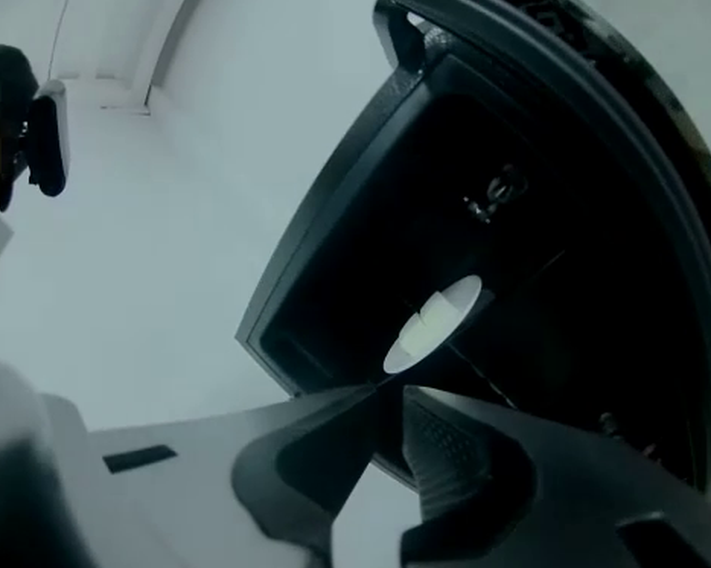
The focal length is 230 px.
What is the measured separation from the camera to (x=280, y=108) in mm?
683

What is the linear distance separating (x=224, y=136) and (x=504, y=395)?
4.458 feet

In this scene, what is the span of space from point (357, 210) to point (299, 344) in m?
0.20

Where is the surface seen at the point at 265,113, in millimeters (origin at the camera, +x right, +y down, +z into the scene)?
(-347, -612, 715)

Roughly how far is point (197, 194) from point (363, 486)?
124.7 centimetres

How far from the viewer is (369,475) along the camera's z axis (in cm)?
56.1

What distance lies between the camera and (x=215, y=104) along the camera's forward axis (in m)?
0.81

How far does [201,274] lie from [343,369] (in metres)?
0.64

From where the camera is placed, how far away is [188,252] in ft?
2.37

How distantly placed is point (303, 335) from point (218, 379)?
40.2cm

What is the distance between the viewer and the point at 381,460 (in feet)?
0.87

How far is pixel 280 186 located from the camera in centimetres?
78.0

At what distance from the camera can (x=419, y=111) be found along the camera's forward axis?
4.68 inches

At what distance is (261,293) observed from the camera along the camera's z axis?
9.34 inches

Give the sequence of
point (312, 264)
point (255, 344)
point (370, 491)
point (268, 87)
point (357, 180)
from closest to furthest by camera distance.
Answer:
point (357, 180), point (312, 264), point (255, 344), point (370, 491), point (268, 87)

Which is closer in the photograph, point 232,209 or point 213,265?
point 213,265

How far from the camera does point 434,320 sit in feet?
0.71

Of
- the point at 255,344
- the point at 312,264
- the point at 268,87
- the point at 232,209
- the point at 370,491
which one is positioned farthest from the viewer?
the point at 232,209

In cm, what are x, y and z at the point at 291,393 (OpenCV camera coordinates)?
(-8.5, 14.1, 28.5)

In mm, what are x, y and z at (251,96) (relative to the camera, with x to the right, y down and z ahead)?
(-424, -706, 718)

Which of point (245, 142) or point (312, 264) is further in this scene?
point (245, 142)

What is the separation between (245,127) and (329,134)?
0.40 metres
